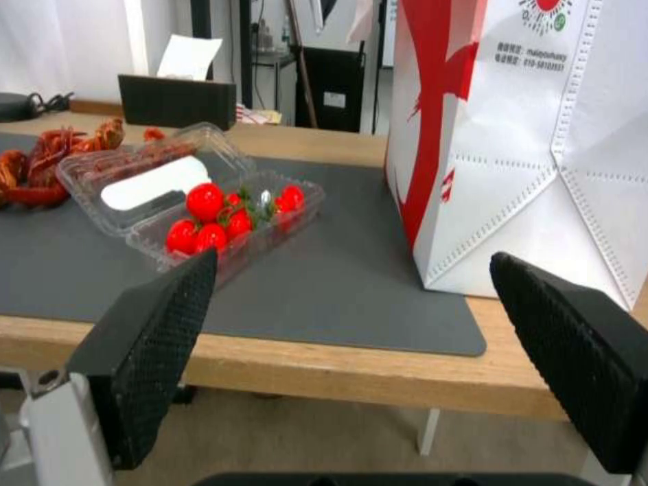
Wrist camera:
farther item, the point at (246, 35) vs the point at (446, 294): The point at (246, 35)
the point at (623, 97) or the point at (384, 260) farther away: The point at (384, 260)
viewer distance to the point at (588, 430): 7.9 cm
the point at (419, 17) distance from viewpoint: 34.8 cm
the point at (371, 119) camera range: 264.2 cm
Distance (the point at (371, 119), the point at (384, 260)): 243.0 cm
